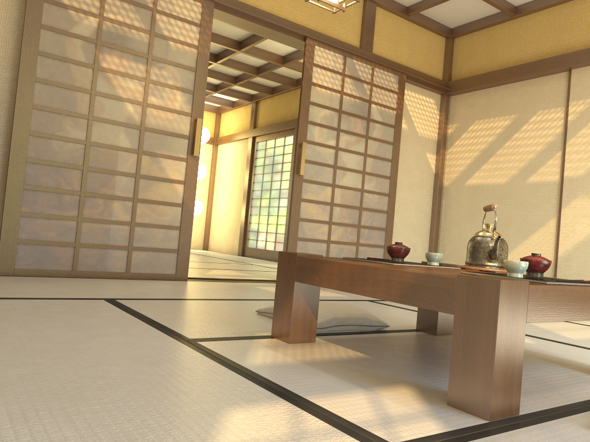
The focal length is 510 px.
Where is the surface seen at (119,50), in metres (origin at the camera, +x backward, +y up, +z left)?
(-3.71, 1.24, 1.28)

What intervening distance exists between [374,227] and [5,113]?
3378 millimetres

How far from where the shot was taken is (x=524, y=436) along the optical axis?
1173mm

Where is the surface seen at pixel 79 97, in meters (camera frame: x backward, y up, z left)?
(-3.56, 0.86, 1.50)

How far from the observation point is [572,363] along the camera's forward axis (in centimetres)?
209

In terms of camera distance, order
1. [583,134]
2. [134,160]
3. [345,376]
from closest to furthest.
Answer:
[345,376] < [134,160] < [583,134]

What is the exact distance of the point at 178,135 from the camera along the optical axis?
3984 millimetres

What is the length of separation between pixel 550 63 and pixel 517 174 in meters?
1.09

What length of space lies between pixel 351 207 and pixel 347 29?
5.82 feet

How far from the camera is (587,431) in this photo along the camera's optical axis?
1.25 m

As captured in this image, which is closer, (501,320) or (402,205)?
(501,320)

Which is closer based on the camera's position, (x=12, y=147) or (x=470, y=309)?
(x=470, y=309)

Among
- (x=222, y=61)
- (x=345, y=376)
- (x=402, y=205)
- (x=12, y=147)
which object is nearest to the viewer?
(x=345, y=376)

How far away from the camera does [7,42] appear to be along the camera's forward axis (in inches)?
133

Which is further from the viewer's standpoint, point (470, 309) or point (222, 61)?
point (222, 61)

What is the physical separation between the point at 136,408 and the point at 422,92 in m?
5.29

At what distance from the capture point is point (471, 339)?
1319 mm

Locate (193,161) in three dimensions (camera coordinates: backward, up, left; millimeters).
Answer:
(-4054, 473, 807)

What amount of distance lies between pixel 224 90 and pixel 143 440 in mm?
8819

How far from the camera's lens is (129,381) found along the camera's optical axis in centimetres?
131

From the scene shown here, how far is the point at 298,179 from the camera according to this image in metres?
4.65

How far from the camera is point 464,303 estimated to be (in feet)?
4.42

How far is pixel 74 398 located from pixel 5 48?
306 cm
